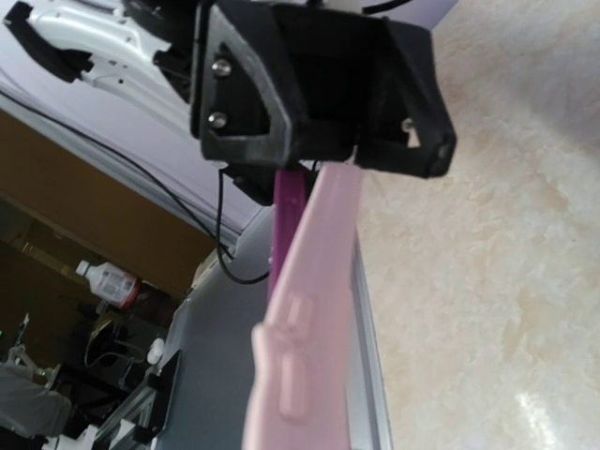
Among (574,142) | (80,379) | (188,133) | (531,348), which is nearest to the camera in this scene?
(531,348)

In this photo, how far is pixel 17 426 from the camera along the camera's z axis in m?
2.257

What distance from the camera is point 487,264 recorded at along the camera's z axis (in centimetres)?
33.4

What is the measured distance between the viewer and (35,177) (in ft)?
5.179

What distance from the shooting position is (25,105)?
30.36 inches

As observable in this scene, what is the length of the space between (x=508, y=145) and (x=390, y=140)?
0.770ft

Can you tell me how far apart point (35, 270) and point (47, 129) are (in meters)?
5.649

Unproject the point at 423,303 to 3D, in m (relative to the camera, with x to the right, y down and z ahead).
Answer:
(0.102, 0.062, 0.373)

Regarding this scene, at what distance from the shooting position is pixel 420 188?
1.537 feet

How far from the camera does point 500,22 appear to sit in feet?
1.640

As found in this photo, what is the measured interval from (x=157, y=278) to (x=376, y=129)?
5.529ft

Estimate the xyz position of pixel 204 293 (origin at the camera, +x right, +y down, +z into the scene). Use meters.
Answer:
(-0.173, 0.131, 0.901)

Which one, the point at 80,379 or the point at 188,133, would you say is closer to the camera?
the point at 188,133

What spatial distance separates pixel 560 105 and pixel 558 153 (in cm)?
5.2

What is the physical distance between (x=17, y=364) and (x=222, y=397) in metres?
2.941

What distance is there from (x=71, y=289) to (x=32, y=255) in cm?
66.4

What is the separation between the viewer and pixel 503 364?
27.5cm

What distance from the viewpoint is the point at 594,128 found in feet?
1.002

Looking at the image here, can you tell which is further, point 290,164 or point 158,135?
point 158,135

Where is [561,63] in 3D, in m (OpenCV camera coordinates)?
(0.231, -0.141, 0.372)

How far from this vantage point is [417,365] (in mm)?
340

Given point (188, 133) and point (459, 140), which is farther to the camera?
point (188, 133)

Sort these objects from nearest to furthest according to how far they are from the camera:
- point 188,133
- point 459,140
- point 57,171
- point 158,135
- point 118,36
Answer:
point 118,36 < point 459,140 < point 188,133 < point 158,135 < point 57,171
